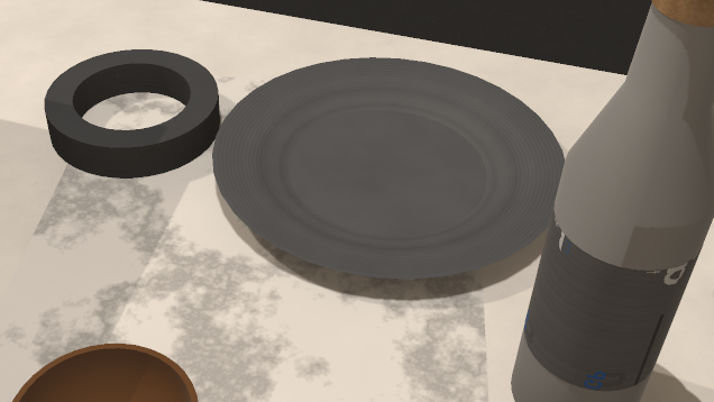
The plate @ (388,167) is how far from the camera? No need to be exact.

about 59 cm

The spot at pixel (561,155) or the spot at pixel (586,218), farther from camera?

the spot at pixel (561,155)

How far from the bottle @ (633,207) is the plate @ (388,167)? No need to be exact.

about 25 cm

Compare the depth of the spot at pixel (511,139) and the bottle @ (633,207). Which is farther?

the spot at pixel (511,139)

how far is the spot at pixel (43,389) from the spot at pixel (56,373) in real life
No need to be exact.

about 1 cm

